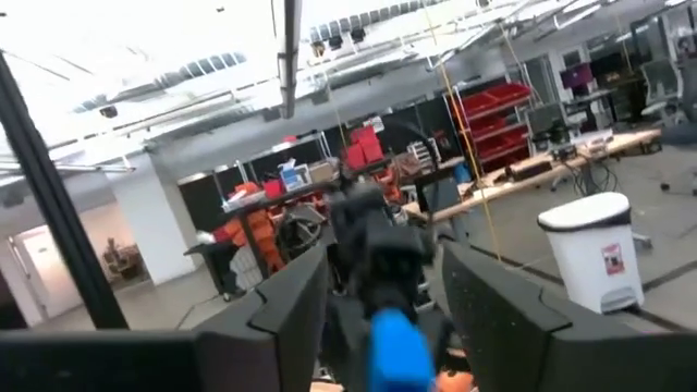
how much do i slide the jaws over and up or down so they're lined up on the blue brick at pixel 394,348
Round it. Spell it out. Two centimetres to the right; eleven centimetres down
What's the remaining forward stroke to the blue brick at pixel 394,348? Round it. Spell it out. Seven centimetres
